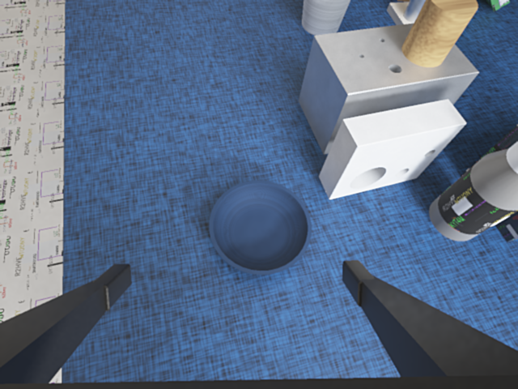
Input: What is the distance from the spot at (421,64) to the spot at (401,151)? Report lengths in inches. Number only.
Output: 3.2
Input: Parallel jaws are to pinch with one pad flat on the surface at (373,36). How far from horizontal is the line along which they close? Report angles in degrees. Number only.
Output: 90
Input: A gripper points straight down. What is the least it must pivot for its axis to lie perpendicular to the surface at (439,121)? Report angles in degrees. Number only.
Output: 0
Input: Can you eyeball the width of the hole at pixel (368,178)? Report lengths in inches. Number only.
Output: 1.3
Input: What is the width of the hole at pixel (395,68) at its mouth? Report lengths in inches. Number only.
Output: 0.4
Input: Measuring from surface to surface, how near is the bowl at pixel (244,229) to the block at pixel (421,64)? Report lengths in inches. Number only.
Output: 2.6
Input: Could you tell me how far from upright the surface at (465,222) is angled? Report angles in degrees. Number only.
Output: 0
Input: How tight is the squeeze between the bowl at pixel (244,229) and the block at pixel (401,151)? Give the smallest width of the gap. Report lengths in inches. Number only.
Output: 1.3
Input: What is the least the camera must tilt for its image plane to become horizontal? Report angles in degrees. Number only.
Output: 30
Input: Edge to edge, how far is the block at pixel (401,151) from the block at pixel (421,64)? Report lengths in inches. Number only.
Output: 0.9
